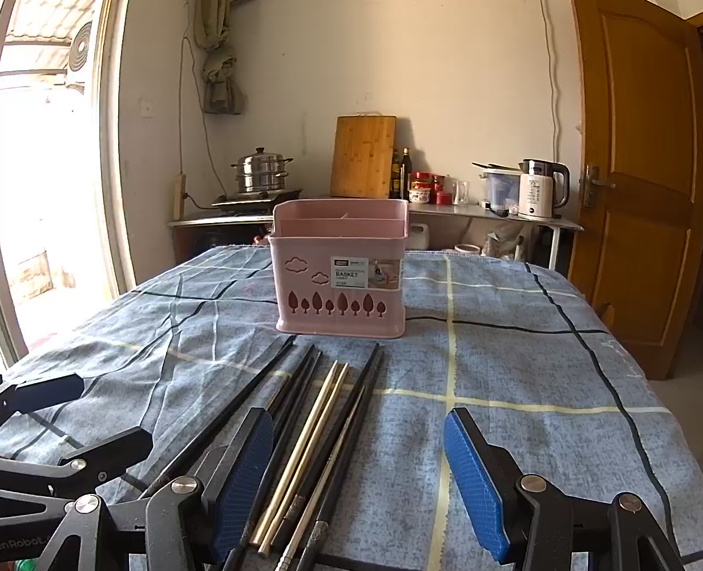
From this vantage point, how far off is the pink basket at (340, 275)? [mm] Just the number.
370
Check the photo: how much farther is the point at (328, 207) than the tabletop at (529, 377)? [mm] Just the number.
155
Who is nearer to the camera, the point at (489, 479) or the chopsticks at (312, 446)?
point at (489, 479)
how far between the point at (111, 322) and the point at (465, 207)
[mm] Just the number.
1434
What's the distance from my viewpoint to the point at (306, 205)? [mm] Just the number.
443
